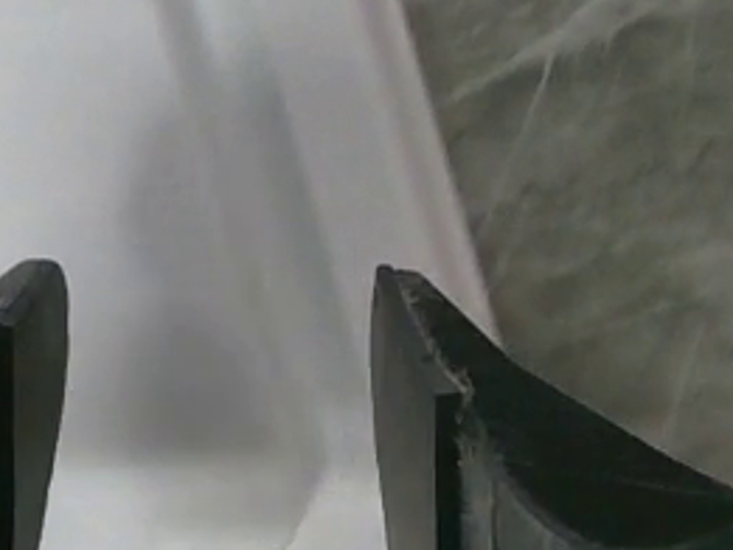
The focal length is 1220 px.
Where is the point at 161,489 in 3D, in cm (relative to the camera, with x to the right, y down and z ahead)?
(-3.3, 3.4, 19.8)

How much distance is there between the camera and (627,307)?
0.19 meters

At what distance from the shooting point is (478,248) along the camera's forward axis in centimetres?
19.2

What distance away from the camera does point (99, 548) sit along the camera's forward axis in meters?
0.20

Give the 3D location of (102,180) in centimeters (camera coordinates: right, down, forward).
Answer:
(-4.2, -1.5, 19.1)

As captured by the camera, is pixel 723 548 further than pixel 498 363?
No

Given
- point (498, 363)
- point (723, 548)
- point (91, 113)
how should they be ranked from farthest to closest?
point (91, 113) > point (498, 363) > point (723, 548)

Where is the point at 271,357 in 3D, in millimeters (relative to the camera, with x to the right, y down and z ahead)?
(-16, 13, 196)

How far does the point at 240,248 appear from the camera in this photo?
0.19m

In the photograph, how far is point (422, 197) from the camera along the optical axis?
19.1cm

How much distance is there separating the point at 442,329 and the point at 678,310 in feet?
0.27

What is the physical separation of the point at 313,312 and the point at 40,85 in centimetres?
5.6

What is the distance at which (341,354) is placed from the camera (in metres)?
0.20

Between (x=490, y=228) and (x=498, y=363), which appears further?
(x=490, y=228)

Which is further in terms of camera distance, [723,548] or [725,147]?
[725,147]

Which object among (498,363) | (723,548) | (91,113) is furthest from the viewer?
(91,113)

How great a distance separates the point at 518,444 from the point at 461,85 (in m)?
0.11

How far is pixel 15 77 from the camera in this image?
0.617 ft

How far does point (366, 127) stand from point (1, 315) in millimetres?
78

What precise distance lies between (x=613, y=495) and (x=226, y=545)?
0.13 meters

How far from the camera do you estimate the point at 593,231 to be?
7.58 inches

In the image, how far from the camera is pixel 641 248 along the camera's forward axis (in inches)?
7.60
